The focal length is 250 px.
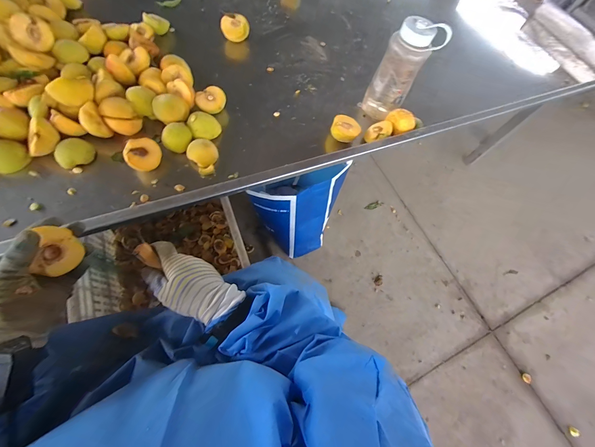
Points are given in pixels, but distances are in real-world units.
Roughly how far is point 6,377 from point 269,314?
27.7cm

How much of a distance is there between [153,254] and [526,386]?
109.1cm

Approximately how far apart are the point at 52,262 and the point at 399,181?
1035mm

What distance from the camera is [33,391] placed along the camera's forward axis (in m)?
0.293

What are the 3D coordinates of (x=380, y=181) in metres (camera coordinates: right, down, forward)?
(0.333, -0.169, 1.011)

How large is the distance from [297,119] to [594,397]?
3.823 ft

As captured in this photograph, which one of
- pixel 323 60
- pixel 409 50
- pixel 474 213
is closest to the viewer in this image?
pixel 409 50

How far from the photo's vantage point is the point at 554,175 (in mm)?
1058

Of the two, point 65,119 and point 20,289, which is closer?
point 20,289

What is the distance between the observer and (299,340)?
34.6 cm

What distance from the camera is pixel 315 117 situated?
0.612m

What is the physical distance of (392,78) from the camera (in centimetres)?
54.7

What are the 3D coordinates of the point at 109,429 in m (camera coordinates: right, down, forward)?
(-0.183, 0.200, 0.246)

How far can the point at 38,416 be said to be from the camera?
0.323m

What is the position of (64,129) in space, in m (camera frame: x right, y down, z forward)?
(-0.457, -0.184, 0.495)

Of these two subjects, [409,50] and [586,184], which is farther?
[586,184]

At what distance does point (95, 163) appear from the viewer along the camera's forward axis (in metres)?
0.504

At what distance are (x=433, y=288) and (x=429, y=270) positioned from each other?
61mm

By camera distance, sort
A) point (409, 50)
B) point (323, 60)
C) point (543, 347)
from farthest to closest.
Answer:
point (543, 347) → point (323, 60) → point (409, 50)

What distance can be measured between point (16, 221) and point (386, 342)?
915mm

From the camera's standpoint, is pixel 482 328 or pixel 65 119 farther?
pixel 482 328

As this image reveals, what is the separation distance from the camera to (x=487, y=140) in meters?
0.998

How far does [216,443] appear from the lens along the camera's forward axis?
0.686 ft
